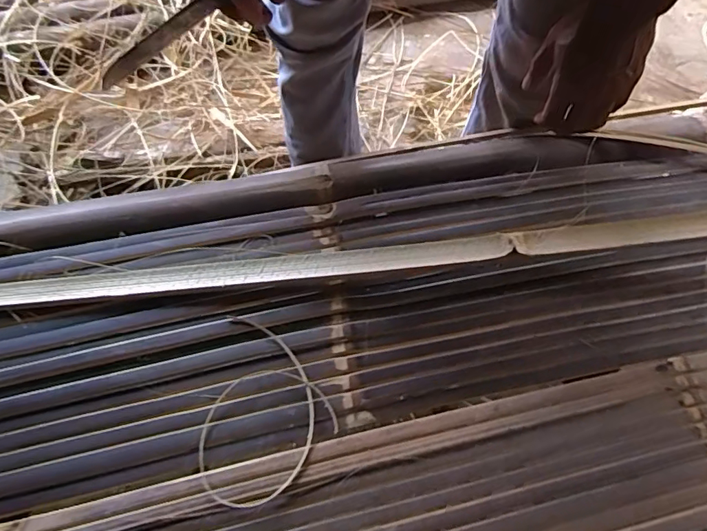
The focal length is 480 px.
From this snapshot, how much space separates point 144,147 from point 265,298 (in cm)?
61.6

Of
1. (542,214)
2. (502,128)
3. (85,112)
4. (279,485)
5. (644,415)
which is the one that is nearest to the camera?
(279,485)

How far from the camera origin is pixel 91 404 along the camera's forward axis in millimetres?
402

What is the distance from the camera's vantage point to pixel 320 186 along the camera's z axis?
53.2 cm

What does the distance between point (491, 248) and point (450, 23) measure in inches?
39.03

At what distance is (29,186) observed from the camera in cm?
91.4

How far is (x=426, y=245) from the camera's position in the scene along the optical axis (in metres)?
0.452

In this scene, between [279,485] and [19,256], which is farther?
[19,256]

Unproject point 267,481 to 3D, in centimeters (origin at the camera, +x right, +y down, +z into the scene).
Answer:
(-6.6, 16.6, 36.9)

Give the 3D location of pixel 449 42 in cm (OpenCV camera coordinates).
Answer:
(23.5, -54.4, 117.4)

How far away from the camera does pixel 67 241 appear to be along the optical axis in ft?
1.554

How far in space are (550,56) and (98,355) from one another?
1.647 ft

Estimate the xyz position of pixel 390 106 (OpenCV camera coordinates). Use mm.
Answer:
(82, -354, 1068)

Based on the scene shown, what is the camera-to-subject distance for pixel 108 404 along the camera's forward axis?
402 millimetres

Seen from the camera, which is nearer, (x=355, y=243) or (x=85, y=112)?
(x=355, y=243)

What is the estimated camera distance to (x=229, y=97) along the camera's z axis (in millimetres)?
989

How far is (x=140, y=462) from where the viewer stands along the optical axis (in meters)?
0.377

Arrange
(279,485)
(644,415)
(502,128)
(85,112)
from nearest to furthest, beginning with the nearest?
(279,485) < (644,415) < (502,128) < (85,112)

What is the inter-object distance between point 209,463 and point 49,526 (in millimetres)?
118

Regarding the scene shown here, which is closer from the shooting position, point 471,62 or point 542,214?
point 542,214

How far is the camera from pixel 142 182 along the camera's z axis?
860 millimetres

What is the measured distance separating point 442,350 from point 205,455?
0.724 feet

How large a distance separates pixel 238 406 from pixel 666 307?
419 mm
